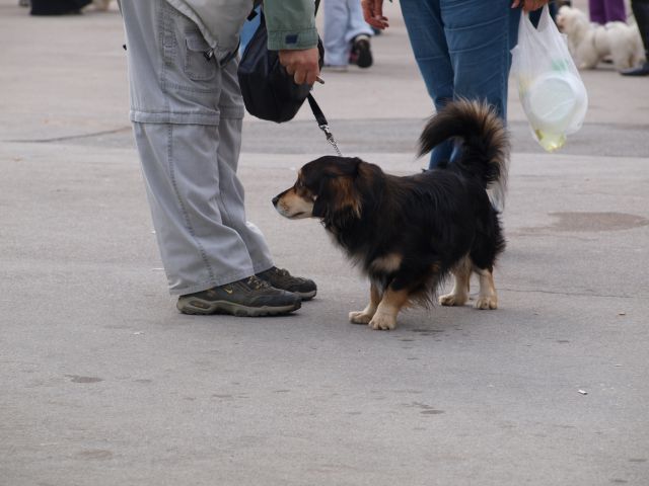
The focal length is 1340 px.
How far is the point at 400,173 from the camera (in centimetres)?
855

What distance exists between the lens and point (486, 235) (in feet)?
17.4

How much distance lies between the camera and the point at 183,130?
5055 millimetres

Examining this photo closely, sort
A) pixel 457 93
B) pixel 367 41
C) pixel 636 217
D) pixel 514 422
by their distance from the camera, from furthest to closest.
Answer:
1. pixel 367 41
2. pixel 636 217
3. pixel 457 93
4. pixel 514 422

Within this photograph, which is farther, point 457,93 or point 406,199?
point 457,93

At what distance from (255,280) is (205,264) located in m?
0.22

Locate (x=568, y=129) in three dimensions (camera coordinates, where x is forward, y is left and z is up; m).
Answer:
(6.41, -1.17, 0.55)

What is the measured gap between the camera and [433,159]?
622 centimetres

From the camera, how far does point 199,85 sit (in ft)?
16.6

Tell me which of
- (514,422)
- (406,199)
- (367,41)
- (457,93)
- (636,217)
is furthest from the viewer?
(367,41)

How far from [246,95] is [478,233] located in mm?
1075

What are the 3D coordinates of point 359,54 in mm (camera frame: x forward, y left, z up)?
(14766, -387, 2091)

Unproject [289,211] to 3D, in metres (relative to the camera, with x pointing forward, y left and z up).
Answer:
(4.95, 0.13, 0.12)

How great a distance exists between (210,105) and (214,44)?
0.26 meters

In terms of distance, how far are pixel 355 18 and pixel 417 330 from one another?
32.1 feet

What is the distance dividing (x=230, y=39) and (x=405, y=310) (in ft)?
4.26

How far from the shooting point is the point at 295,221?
283 inches

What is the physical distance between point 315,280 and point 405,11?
1.32m

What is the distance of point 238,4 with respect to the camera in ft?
16.3

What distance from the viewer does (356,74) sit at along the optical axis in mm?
14688

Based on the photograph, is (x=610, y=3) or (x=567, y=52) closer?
(x=567, y=52)

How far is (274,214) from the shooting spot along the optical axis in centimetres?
734

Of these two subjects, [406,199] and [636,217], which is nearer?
[406,199]
